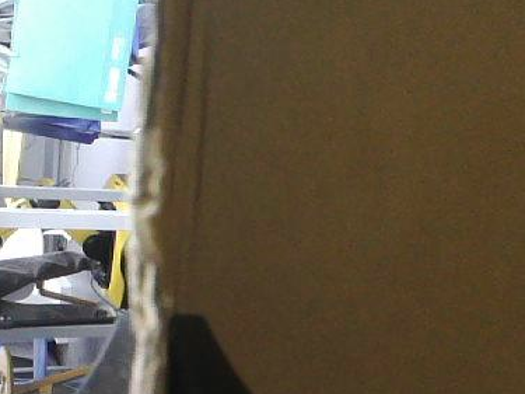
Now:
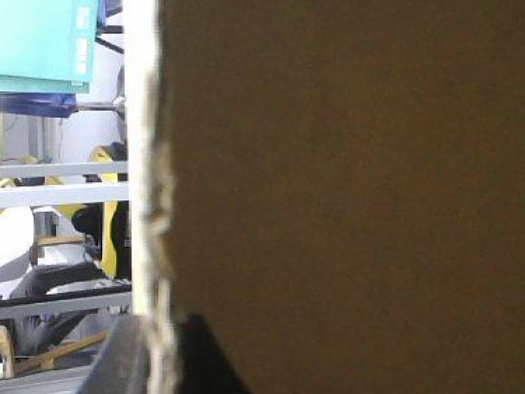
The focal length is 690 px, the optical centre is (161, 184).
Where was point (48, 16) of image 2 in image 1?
[83, 43]
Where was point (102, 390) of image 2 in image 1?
on the gripper
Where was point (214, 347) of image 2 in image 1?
on the gripper
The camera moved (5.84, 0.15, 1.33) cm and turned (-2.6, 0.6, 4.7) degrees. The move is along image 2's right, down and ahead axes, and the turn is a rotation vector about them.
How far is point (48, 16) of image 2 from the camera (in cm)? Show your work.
Same point in image 1: (83, 43)
Lens distortion: small
With the camera's turn undone = (83, 43) rotated by (2.6, -0.6, -4.7) degrees = (62, 17)
Shift in x = 62 - 48 = 14 px
Pixels from centre = 62 - 161 = -99 px
Depth = (focal length * move right - pixels from centre * move ahead) / shift = (690 * 5.84 - (-99) * 1.33) / 14 = (4029.6 - (-131.67)) / 14 = 4161.27 / 14 = 297.2 cm
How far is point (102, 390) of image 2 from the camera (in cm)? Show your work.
Same point in image 1: it moves with the camera, so can't triangulate
Depth ~ 9.0 cm
